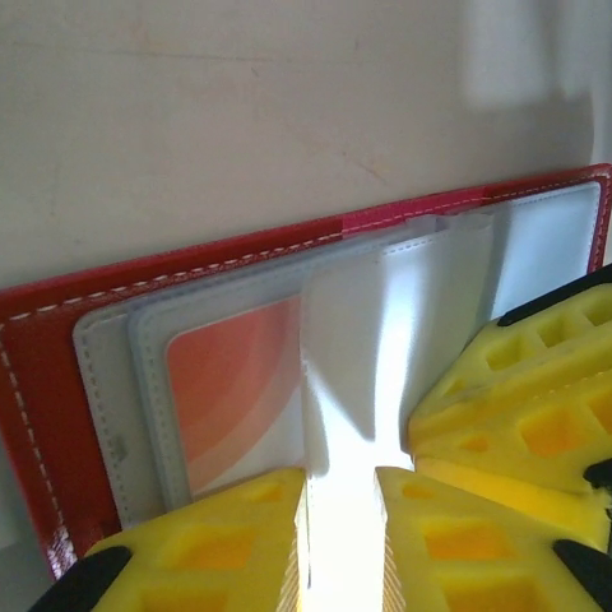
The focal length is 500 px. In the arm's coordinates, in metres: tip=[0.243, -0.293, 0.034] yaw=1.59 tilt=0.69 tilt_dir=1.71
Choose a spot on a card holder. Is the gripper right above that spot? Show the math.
Card holder: pixel (19, 381)
Spot straight below the gripper: (318, 472)
Error right in the picture ≈ -0.044 m
Error up in the picture ≈ 0.035 m
Picture right, in the arm's axes = (cos(yaw), sin(yaw)) = (cos(1.59), sin(1.59)) = (-0.019, 1.000)
Picture up, in the arm's axes = (-sin(yaw), cos(yaw)) = (-1.000, -0.019)
Move = error right × picture right + error up × picture up = -0.044 × (-0.019, 1.000) + 0.035 × (-1.000, -0.019) = (-0.034, -0.045) m
Target = tip + move = (0.243, -0.293) + (-0.034, -0.045) = (0.209, -0.338) m
Length of the move = √((-0.034)² + (-0.045)²) = 0.056 m
Lined up (within 0.02 m)? 0.056 ≥ 0.02, so no
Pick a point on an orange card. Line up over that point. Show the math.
Orange card: pixel (237, 389)
Spot straight below the gripper: (318, 472)
Error right in the picture ≈ -0.016 m
Error up in the picture ≈ 0.024 m
Picture right, in the arm's axes = (cos(yaw), sin(yaw)) = (cos(1.59), sin(1.59)) = (-0.019, 1.000)
Picture up, in the arm's axes = (-sin(yaw), cos(yaw)) = (-1.000, -0.019)
Move = error right × picture right + error up × picture up = -0.016 × (-0.019, 1.000) + 0.024 × (-1.000, -0.019) = (-0.024, -0.016) m
Target = tip + move = (0.243, -0.293) + (-0.024, -0.016) = (0.219, -0.309) m
Length of the move = √((-0.024)² + (-0.016)²) = 0.029 m
Lined up before moving (within 0.02 m)? 0.029 ≥ 0.02, so no
